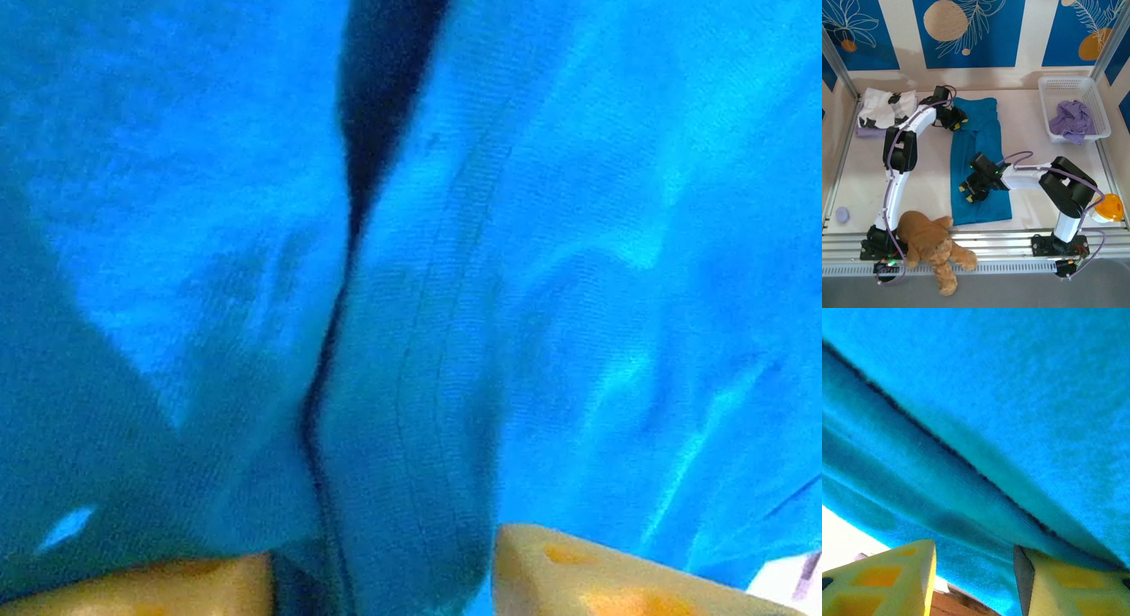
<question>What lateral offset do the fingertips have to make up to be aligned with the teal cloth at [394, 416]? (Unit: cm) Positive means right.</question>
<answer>0.3</answer>
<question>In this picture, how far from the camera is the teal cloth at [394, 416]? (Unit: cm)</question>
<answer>8.7</answer>
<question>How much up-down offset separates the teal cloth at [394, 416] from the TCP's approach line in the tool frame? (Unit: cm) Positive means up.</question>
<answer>2.2</answer>
